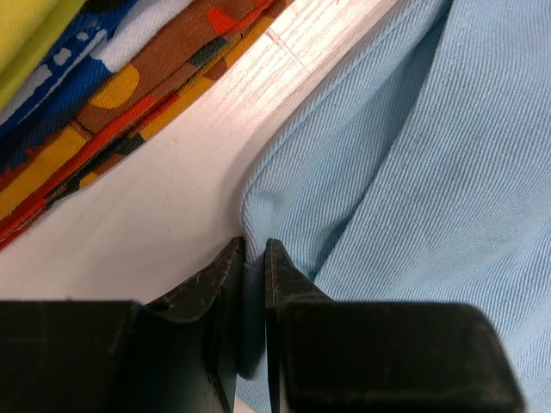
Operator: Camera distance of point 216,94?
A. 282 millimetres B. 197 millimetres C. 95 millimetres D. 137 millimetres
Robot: D
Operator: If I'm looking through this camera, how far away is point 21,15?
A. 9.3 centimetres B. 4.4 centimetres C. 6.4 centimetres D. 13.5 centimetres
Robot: C
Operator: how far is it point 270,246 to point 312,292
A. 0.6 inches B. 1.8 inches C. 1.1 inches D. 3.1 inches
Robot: B
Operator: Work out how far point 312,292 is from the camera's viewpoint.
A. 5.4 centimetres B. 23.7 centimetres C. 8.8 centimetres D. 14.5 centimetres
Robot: C
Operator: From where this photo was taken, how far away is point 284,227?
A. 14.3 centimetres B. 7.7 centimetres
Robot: A
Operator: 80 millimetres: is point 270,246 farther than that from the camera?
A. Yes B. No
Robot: A
